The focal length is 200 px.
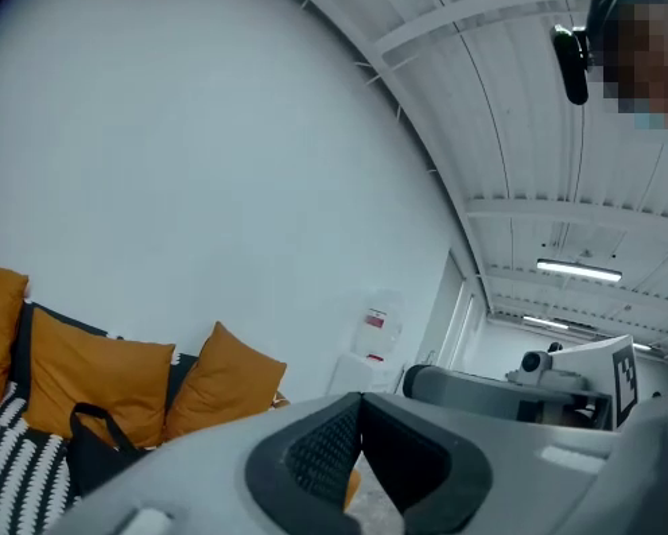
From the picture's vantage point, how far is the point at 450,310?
303.2 cm

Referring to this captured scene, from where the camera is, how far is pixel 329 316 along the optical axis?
3.951 feet

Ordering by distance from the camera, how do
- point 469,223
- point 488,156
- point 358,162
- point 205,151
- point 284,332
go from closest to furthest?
1. point 205,151
2. point 284,332
3. point 358,162
4. point 488,156
5. point 469,223

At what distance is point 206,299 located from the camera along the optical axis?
783 mm

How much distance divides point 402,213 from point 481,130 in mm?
1041

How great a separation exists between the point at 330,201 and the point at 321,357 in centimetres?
93.5

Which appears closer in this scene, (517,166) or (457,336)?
(517,166)

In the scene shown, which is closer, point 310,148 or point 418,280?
point 310,148

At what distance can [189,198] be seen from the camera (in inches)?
28.24

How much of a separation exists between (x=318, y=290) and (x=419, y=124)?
1527 millimetres

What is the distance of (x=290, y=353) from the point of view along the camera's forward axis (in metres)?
1.04

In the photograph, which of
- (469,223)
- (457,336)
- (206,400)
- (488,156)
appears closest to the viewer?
(206,400)

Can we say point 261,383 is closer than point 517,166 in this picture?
Yes

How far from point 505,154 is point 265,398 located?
250.6 cm

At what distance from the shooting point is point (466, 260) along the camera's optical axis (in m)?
2.91

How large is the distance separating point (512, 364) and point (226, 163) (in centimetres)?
568.6

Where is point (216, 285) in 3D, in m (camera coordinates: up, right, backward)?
(-0.063, -0.496, -0.806)

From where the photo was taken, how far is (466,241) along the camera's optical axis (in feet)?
9.04

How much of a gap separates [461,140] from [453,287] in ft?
7.51

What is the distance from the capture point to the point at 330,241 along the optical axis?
1176mm

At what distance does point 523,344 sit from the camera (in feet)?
10.66

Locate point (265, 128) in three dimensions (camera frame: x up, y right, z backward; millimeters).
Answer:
(659, -331, -877)

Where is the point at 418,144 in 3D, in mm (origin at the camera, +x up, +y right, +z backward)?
(1185, 756, -1704)
